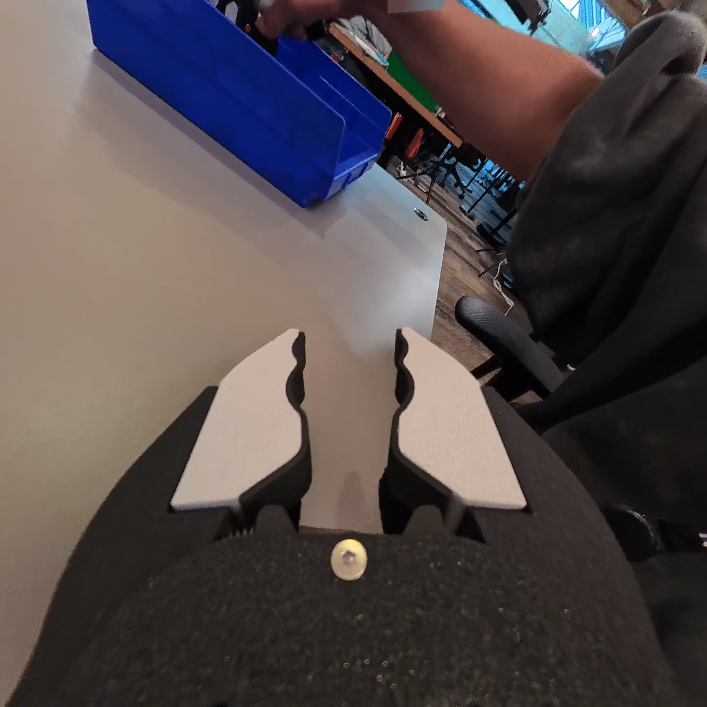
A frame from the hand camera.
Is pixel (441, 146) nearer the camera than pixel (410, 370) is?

No.

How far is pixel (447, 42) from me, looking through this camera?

0.323 meters.

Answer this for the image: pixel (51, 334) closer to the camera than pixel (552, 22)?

Yes.

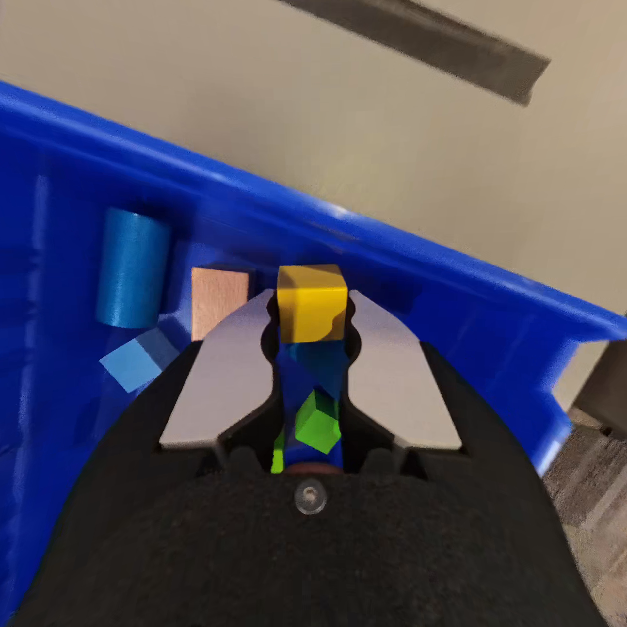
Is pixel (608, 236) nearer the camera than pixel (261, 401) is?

No.

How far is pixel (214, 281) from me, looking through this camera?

0.138 meters.

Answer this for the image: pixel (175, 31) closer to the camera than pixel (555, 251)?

Yes.

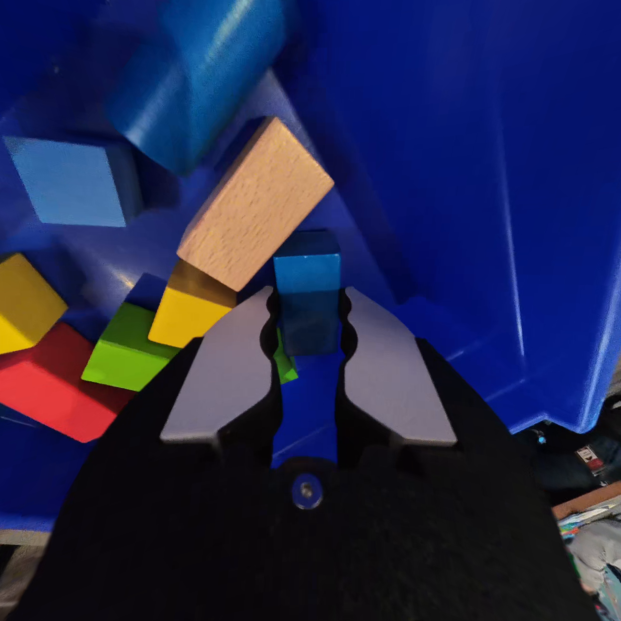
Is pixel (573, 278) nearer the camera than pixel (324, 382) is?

Yes.

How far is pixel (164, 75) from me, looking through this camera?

0.072 meters.

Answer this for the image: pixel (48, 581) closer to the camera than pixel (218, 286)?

Yes.

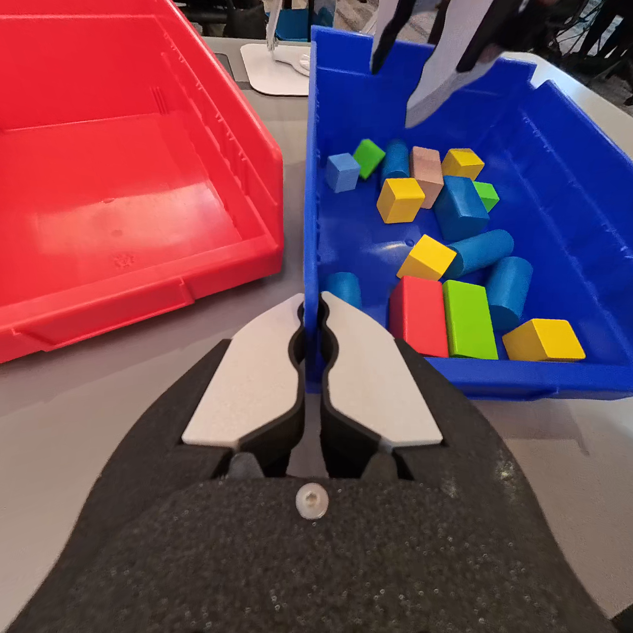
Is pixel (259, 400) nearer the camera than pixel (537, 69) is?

Yes.

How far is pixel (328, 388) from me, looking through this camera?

0.075 meters.

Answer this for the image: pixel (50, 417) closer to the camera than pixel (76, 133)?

Yes.

